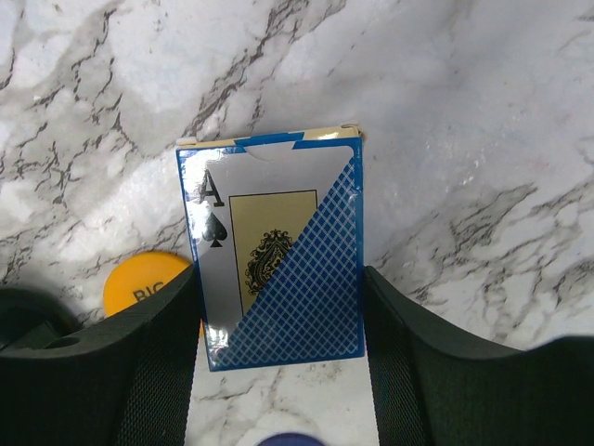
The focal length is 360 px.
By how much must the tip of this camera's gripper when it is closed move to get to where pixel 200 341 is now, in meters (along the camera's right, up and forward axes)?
(-0.040, -0.035, 0.022)

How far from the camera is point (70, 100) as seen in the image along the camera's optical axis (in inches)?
5.59

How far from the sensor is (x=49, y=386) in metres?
0.05

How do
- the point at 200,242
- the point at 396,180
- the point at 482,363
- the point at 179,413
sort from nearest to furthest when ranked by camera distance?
the point at 482,363, the point at 179,413, the point at 200,242, the point at 396,180

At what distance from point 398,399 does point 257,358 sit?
69 mm

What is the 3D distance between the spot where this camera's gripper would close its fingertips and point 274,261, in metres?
0.02

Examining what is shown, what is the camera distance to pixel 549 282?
0.547ft

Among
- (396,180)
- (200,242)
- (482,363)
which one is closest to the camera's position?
(482,363)

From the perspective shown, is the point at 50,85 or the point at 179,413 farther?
the point at 50,85

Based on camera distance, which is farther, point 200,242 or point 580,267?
point 580,267

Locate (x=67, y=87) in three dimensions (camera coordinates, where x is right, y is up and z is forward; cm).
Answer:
(-9.1, 5.5, 14.1)

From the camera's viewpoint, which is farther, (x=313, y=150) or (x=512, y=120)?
(x=512, y=120)

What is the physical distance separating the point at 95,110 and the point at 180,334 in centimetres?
9.7

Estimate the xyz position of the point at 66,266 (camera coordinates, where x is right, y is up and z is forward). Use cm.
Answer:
(-10.5, -1.7, 16.1)

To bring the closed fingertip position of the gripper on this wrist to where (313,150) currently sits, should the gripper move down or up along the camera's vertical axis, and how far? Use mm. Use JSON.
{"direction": "up", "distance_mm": 45}

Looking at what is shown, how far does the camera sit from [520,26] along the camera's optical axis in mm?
137

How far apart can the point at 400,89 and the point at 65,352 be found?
136 mm

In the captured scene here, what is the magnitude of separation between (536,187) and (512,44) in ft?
0.19

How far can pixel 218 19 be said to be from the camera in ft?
0.44

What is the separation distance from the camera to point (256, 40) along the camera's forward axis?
0.449 feet

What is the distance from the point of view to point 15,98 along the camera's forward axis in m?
0.14

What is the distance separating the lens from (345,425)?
188mm

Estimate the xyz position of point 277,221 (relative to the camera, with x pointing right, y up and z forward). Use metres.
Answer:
(-0.008, 0.002, 0.131)

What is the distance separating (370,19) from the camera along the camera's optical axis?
13.6 cm

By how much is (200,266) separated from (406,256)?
0.292 ft

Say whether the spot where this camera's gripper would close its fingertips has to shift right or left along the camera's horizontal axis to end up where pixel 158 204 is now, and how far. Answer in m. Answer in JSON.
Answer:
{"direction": "left", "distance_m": 0.054}

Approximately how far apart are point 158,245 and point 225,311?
0.150 feet
